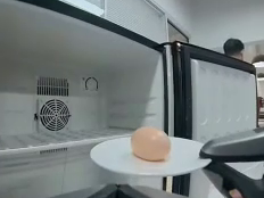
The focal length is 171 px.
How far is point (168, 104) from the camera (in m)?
0.40
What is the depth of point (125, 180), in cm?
46.7
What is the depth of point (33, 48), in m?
0.31
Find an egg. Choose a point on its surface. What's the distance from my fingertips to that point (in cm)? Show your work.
Where the fingertips would meet: at (123, 182), depth ≈ 11.0 cm
Egg: at (151, 143), depth ≈ 19.7 cm
Forward = object depth - fingertip depth = 19.7 - 11.0 = 8.7 cm
Right of the fingertips ≈ 4.0 cm
Down from the fingertips ≈ -0.5 cm
Total distance = sqrt(forward^2 + right^2 + down^2) = sqrt(8.7^2 + 4.0^2 + (-0.5)^2) = 9.6 cm
